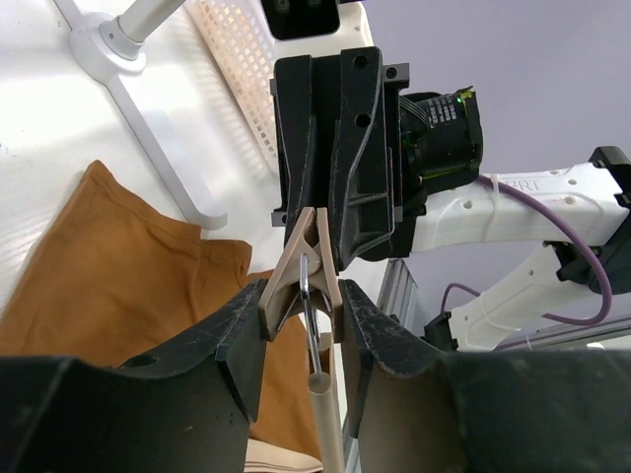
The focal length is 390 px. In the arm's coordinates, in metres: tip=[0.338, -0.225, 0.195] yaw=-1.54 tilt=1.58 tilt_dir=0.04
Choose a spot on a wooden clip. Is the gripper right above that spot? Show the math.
Wooden clip: pixel (286, 272)
Going straight down, the gripper lands at: (66, 383)
Error right in the picture ≈ -0.017 m (as if seen from straight overhead; perspective puts the point's pixel right of the landing spot)
Error up in the picture ≈ -0.006 m (as if seen from straight overhead; perspective puts the point's pixel above the landing spot)
Picture right, in the arm's axes = (cos(yaw), sin(yaw)) = (cos(-1.54), sin(-1.54)) = (0.031, -1.000)
Picture up, in the arm's axes = (-sin(yaw), cos(yaw)) = (1.000, 0.031)
Move = error right × picture right + error up × picture up = -0.017 × (0.031, -1.000) + (-0.006) × (1.000, 0.031) = (-0.007, 0.017) m
New position = tip + move = (0.338, -0.225) + (-0.007, 0.017) = (0.331, -0.208) m
Length of the move = √((-0.007)² + 0.017²) = 0.018 m
Lined up (within 0.02 m)? 0.018 < 0.02, so yes
